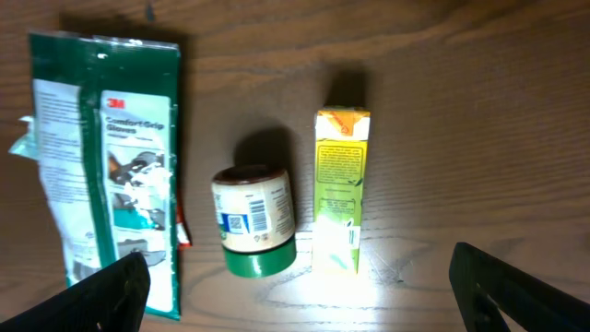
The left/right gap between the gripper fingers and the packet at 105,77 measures 16.3 centimeters left.
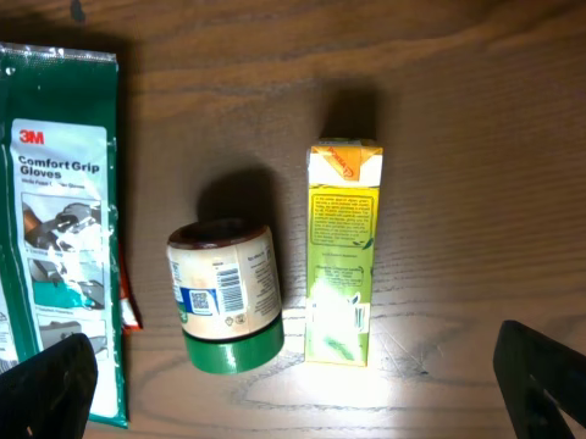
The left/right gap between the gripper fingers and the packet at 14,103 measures 17.1 centimeters left.
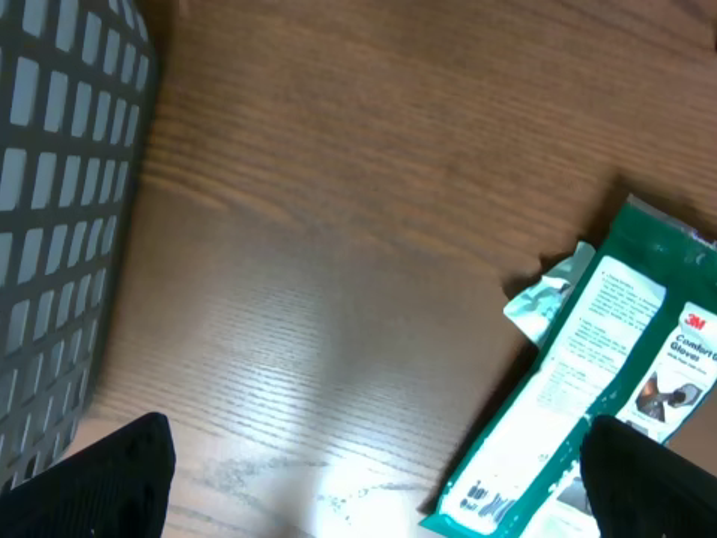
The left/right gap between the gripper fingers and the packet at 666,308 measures 20.7 centimeters right.
